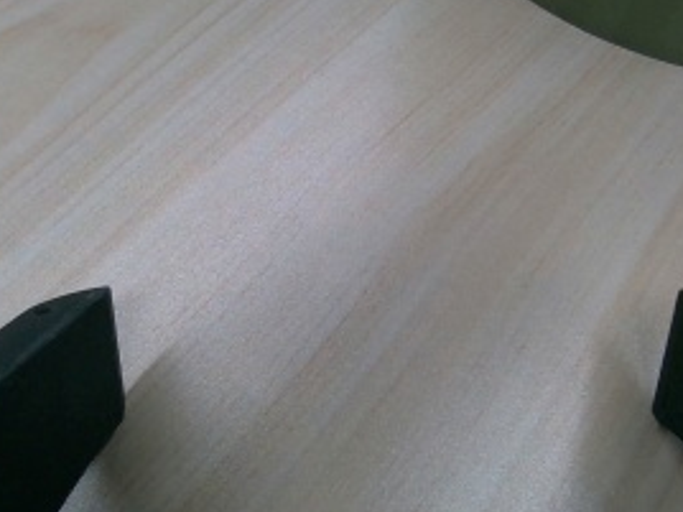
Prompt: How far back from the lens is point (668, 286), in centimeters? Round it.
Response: ~11 cm

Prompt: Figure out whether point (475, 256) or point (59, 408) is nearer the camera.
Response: Point (59, 408)

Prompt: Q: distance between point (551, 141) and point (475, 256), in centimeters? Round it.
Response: ~4 cm

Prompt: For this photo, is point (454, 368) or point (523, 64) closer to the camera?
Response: Point (454, 368)

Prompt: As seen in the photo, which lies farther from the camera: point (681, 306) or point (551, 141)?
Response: Point (551, 141)

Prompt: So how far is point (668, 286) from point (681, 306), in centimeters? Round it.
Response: ~3 cm

